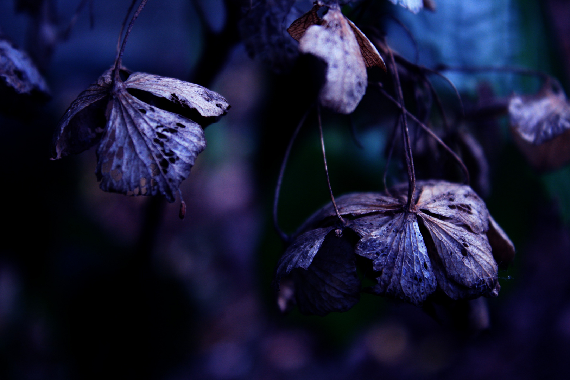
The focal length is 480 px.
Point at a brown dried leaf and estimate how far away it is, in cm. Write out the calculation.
Pixel: (140, 131)
Edges: (55, 139), (226, 110)
Apparent span = √((226 − 55)² + (139 − 110)²) = 173 px
True span ≈ 3.3 cm
Depth = focal length × true span ÷ apparent span = 480 × 3.3 ÷ 173 = 9.2 cm
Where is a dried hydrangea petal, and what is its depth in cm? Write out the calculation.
Pixel: (146, 149)
Edges: (97, 153), (205, 144)
Apparent span = √((205 − 97)² + (153 − 144)²) = 108 px
True span ≈ 2.0 cm
Depth = focal length × true span ÷ apparent span = 480 × 2.0 ÷ 108 = 8.9 cm
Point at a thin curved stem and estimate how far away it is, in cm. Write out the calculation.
Pixel: (405, 135)
Edges: (391, 49), (412, 208)
Apparent span = √((412 − 391)² + (208 − 49)²) = 160 px
True span ≈ 3.4 cm
Depth = focal length × true span ÷ apparent span = 480 × 3.4 ÷ 160 = 10.2 cm
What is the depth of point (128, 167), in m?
0.087
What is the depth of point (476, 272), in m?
0.095
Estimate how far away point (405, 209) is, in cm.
10.0
